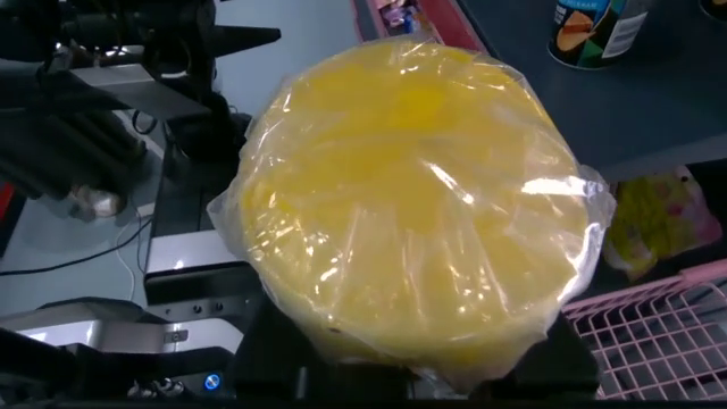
Weighing the spot at pixel (x=139, y=381) against the spot at pixel (x=42, y=283) for camera distance, the nearer is the spot at pixel (x=139, y=381).
Weighing the spot at pixel (x=74, y=312) against the spot at pixel (x=88, y=244) for camera distance, the nearer is the spot at pixel (x=74, y=312).
The camera sees the spot at pixel (x=199, y=274) at a depth of 45 centimeters.
